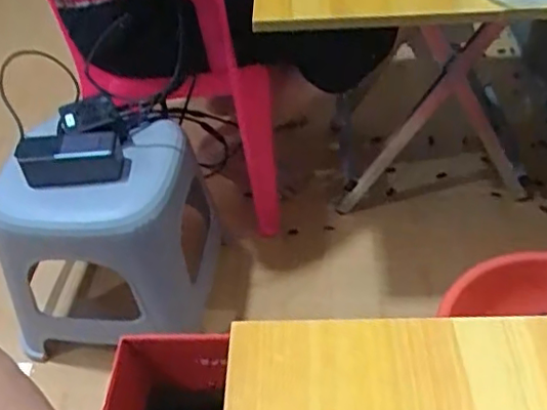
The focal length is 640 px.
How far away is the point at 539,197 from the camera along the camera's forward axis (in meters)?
1.229

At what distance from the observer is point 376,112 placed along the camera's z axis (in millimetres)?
1211

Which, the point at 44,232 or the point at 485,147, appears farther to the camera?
the point at 485,147

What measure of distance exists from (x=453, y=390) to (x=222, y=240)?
2.543 ft

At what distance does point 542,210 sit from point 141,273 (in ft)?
2.565

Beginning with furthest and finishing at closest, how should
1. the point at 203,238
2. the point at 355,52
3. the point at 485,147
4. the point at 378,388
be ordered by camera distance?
the point at 485,147, the point at 203,238, the point at 355,52, the point at 378,388

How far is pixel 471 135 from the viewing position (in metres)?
1.252

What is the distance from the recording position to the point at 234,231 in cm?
116.6

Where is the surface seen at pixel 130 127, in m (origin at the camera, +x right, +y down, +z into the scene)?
(-0.214, -0.116, 0.954)

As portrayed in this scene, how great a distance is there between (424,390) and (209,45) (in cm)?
69.7

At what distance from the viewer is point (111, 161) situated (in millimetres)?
876

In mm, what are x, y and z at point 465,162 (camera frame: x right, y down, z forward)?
(392, -87, 1297)

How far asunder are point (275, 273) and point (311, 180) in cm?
20.7

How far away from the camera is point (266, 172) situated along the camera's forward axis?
3.821 feet

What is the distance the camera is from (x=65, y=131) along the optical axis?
88.1 cm

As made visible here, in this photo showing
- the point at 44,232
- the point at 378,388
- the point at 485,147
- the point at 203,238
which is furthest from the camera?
the point at 485,147

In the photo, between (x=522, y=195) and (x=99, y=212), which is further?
(x=522, y=195)

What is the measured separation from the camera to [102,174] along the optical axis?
880 mm

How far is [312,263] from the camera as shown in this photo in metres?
1.194

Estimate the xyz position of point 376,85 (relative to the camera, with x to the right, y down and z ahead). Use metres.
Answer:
(0.183, -0.212, 1.130)

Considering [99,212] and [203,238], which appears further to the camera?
[203,238]

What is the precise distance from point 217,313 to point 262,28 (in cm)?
53.6

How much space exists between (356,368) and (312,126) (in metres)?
0.942
